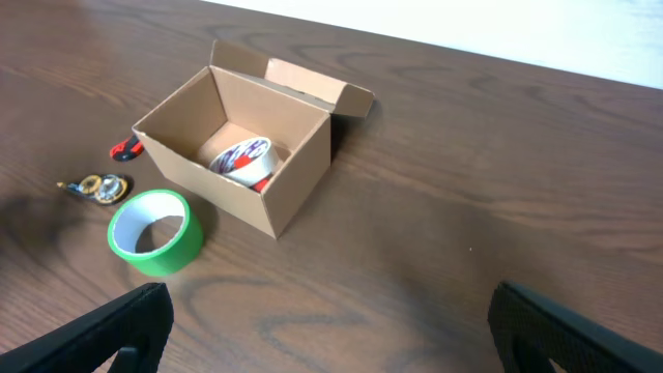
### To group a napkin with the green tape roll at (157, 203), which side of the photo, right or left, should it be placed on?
Left

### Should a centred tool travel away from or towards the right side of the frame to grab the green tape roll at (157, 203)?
Away from

